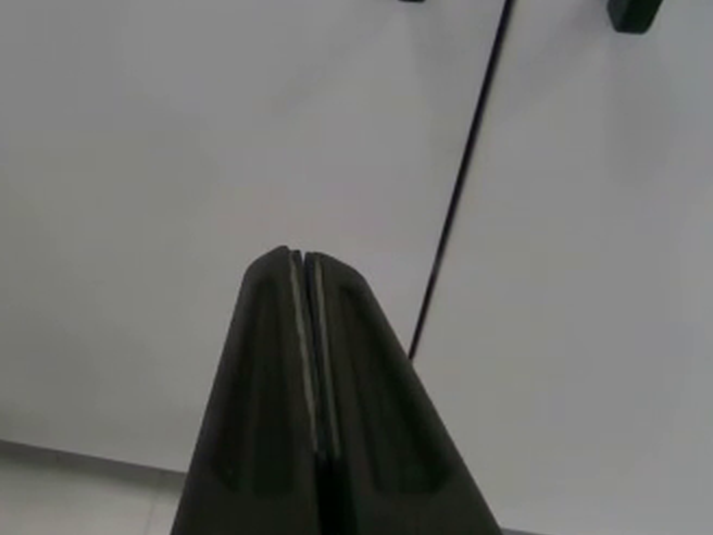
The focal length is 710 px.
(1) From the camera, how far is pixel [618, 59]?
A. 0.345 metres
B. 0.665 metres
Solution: A.
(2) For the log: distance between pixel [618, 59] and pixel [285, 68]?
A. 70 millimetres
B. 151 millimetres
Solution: B.
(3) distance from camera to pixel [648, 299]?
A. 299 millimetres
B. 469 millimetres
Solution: B.
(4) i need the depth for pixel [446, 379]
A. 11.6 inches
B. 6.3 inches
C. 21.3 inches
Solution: C.
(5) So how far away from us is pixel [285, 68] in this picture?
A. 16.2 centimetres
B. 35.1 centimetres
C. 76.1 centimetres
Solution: B.
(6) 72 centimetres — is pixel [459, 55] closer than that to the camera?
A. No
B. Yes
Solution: B.
